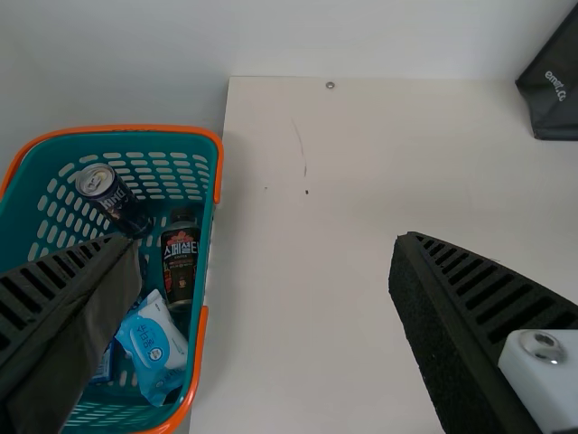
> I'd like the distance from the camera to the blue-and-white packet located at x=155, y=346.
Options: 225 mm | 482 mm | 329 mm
482 mm
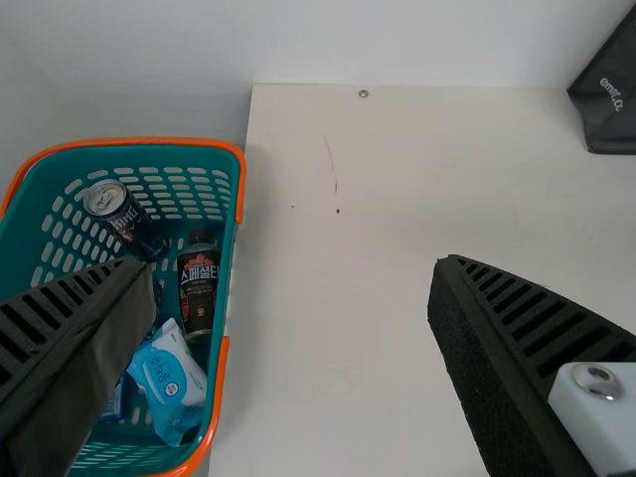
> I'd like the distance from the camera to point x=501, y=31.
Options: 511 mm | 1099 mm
511 mm
